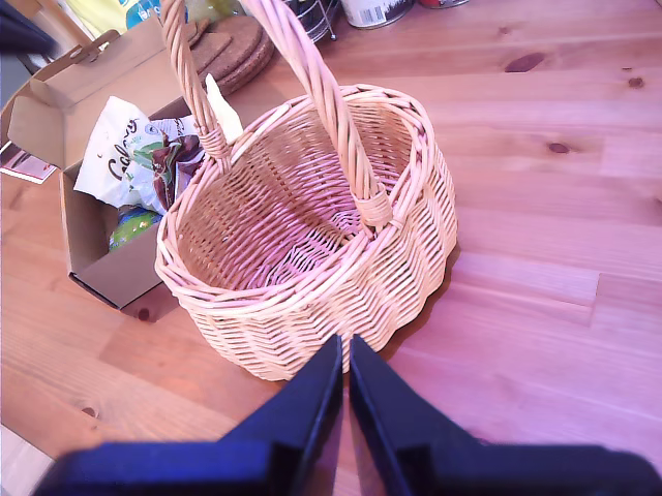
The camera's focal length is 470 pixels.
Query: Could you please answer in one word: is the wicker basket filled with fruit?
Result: No
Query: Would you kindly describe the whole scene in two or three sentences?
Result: An empty woven wicker basket with a tall handle stands on a knotty wooden table, with the dark jaws of a gripper in front of it. To its left is an open cardboard box holding packaged items. Some round brown mats and the lower parts of cans can be seen near the top edge.
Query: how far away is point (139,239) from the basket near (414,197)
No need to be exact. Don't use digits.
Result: Twenty-six centimetres
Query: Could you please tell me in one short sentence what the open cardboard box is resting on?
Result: The open cardboard box is resting on a wooden tabletop.
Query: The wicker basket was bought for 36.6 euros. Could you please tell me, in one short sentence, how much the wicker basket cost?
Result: The wicker basket cost 36.6 euros.
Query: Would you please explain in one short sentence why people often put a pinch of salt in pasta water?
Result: People salt pasta water so that the pasta takes on flavour as it cooks.
